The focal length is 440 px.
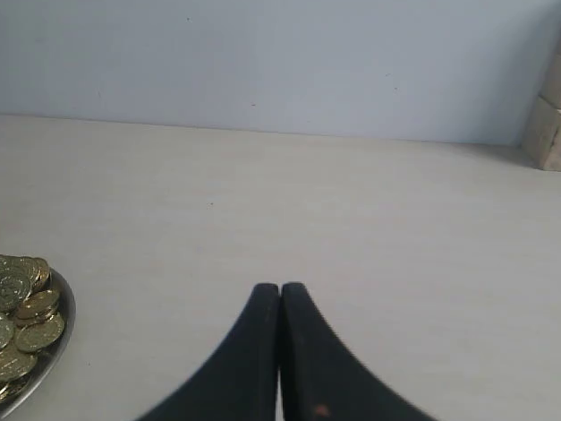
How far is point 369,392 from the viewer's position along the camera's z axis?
0.070 metres

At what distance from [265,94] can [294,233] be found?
0.879 ft

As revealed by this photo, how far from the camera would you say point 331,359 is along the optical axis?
8.0cm

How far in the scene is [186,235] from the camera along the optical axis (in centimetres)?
46.2

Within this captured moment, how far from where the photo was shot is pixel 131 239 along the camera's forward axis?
17.88 inches

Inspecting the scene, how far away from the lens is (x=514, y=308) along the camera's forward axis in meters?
0.389

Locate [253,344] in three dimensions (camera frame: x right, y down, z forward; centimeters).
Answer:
(-0.5, 2.5, 8.5)

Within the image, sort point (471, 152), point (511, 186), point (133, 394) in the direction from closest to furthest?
point (133, 394) → point (511, 186) → point (471, 152)

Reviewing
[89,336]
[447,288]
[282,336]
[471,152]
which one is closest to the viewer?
[282,336]

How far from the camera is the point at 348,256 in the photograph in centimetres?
43.9

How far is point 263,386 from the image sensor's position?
7.2 cm

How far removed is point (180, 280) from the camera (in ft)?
1.331

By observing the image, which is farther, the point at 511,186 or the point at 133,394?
the point at 511,186

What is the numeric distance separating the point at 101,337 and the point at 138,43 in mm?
436

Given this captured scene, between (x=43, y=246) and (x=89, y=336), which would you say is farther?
(x=43, y=246)

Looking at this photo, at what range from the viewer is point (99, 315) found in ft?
1.216

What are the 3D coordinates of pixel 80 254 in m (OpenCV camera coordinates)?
(-0.195, 0.043, 0.433)

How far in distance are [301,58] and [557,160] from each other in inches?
14.57

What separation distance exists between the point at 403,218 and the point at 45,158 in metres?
0.471

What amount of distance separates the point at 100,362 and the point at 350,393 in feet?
1.025

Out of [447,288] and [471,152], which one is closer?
[447,288]

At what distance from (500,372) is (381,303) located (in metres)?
0.099

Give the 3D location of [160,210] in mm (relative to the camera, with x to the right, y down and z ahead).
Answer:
(-136, -1, 499)
